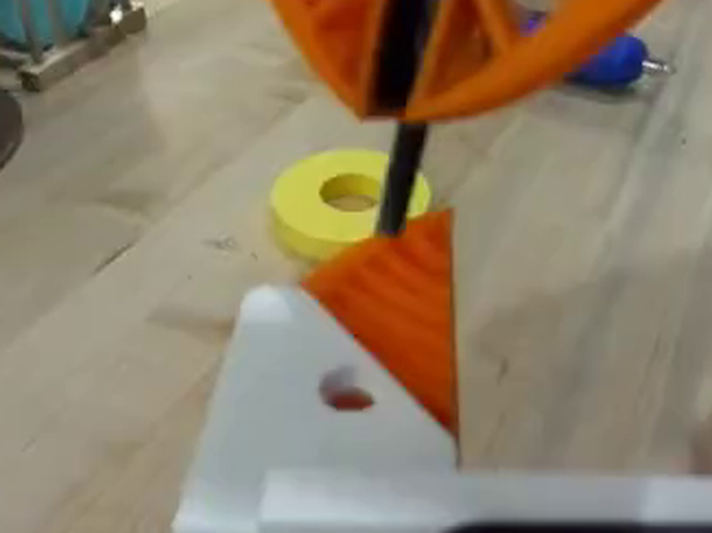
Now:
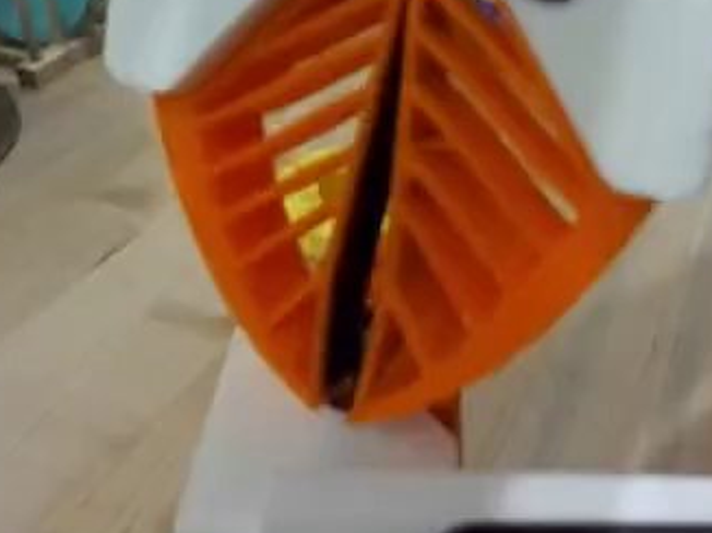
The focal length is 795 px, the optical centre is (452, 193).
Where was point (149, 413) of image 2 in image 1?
[152, 417]
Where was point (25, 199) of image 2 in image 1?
[27, 203]
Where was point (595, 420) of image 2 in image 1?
[597, 422]
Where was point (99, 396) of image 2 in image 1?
[102, 400]
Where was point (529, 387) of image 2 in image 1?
[531, 390]
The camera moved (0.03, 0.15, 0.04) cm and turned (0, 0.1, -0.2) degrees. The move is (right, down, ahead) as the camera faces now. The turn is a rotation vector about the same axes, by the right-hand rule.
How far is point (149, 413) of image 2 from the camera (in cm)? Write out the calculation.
In image 1: (152, 417)
Lens distortion: small
With the camera's turn undone = (152, 417) rotated by (0, -0.1, 0.2) degrees = (150, 416)
Shift in y = 416 − 413 = 3 px, too small to triangulate
Depth ≈ 34.0 cm
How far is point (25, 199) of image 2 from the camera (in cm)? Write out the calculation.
In image 1: (27, 203)
Lens distortion: small
With the camera's turn undone = (27, 203) rotated by (0, -0.1, 0.2) degrees = (25, 202)
Shift in y = 202 − 199 = 3 px, too small to triangulate
Depth ≈ 45.2 cm
